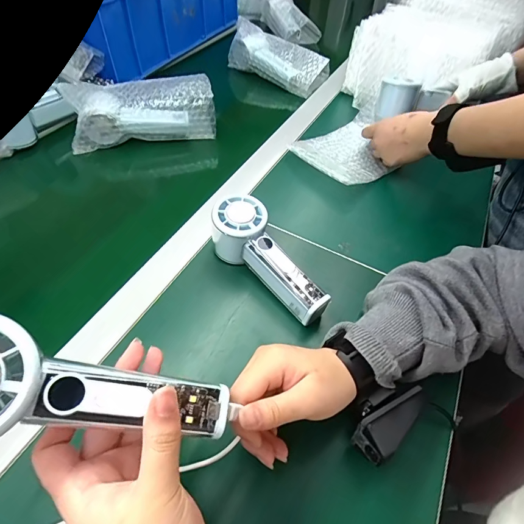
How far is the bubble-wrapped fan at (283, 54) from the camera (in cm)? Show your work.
Edge pixels: (232, 39), (323, 82)
Actual span ≈ 20.4 cm
Apparent span = √((323 - 232)² + (82 - 39)²) = 101 px
Focal length ≈ 350 px
Distance from the camera = focal length · actual span / apparent span = 350 · 20.4 / 101 = 70.7 cm
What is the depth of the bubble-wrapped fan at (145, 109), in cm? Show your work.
Edge pixels: (77, 117), (214, 102)
Actual span ≈ 21.0 cm
Apparent span = √((214 - 77)² + (117 - 102)²) = 138 px
Distance from the camera = focal length · actual span / apparent span = 350 · 21.0 / 138 = 53.3 cm
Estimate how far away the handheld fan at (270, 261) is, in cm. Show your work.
Edge pixels: (218, 201), (309, 325)
Actual span ≈ 16.0 cm
Apparent span = √((309 - 218)² + (325 - 201)²) = 154 px
Distance from the camera = focal length · actual span / apparent span = 350 · 16.0 / 154 = 36.4 cm
